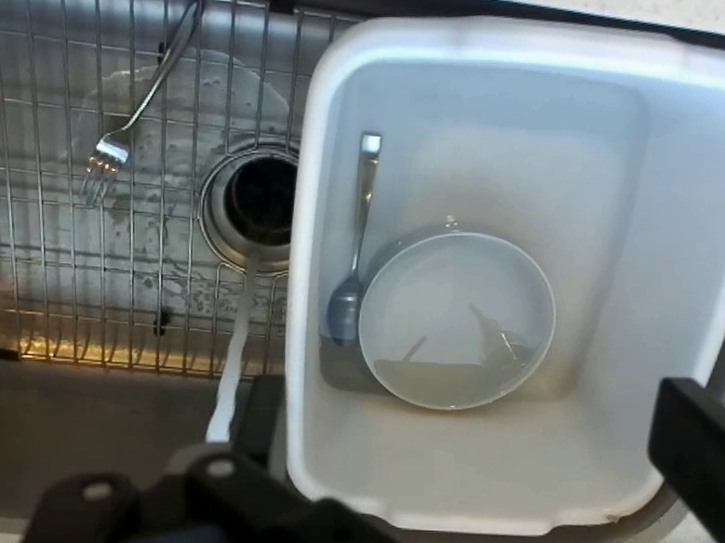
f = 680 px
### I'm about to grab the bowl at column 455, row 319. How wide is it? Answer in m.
0.176 m.

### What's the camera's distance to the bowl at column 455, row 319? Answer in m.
0.629 m.

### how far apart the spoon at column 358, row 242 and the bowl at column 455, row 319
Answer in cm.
11.4 cm.

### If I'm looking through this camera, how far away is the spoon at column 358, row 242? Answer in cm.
62.1 cm.

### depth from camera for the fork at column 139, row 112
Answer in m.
0.585 m.

